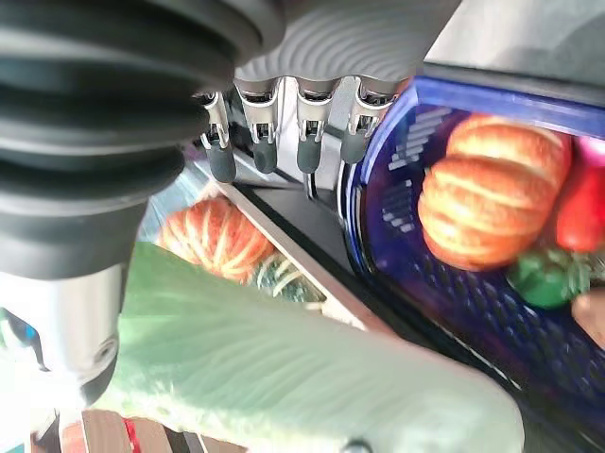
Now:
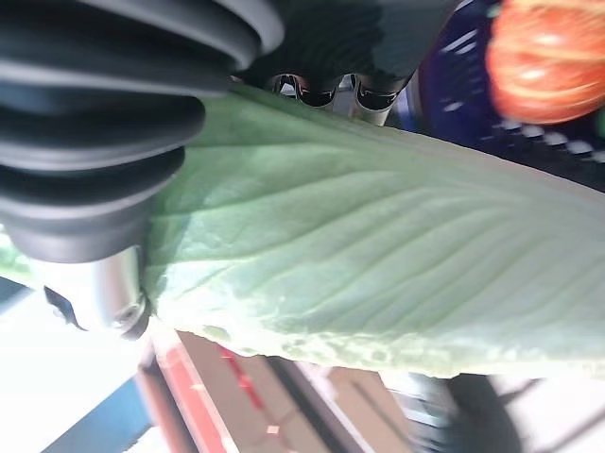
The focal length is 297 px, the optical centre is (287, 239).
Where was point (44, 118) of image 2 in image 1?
on the gripper
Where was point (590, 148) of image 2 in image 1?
[495, 297]
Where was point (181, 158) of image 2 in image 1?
on the gripper
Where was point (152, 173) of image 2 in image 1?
on the gripper
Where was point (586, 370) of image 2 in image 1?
out of view
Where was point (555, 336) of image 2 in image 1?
out of view
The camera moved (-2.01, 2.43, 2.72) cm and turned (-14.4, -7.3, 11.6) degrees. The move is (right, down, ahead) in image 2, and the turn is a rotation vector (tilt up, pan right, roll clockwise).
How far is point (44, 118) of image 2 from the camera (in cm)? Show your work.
In image 1: it moves with the camera, so can't triangulate
Depth by eye ≈ 4.4 cm
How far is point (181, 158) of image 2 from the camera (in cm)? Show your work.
In image 1: it moves with the camera, so can't triangulate
Depth by eye ≈ 6.8 cm
